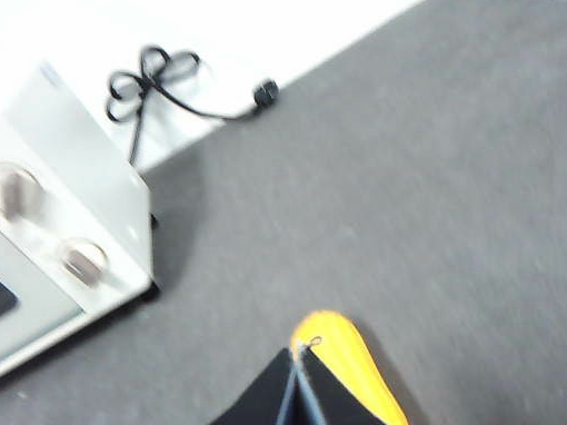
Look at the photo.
The remaining forward travel before the fingers are even with the white oven located at (42, 226) is 26.0 cm.
To grasp the white oven located at (42, 226), the jaws have to slide left.
